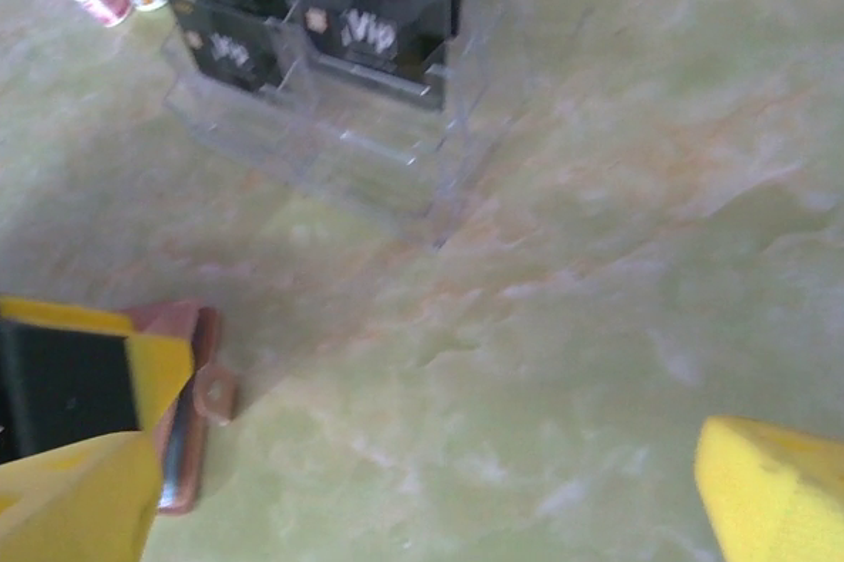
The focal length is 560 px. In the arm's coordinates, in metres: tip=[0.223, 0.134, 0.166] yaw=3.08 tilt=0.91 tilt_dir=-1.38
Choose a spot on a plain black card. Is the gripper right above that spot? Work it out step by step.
Plain black card: pixel (229, 41)
Where the gripper would land: (545, 473)
Gap right in the picture ≈ -0.135 m
Gap up in the picture ≈ 0.216 m
Picture right, in the arm's axes = (cos(yaw), sin(yaw)) = (cos(3.08), sin(3.08)) = (-0.998, 0.062)
Picture up, in the arm's axes = (-sin(yaw), cos(yaw)) = (-0.062, -0.998)
Move = gap right · picture right + gap up · picture up = -0.135 · (-0.998, 0.062) + 0.216 · (-0.062, -0.998) = (0.121, -0.224) m
Target = tip + move = (0.223, 0.134) + (0.121, -0.224) = (0.344, -0.090) m
Distance to move = √(0.121² + (-0.224)²) = 0.255 m
Lined up (within 0.02 m)? 0.255 ≥ 0.02, so no
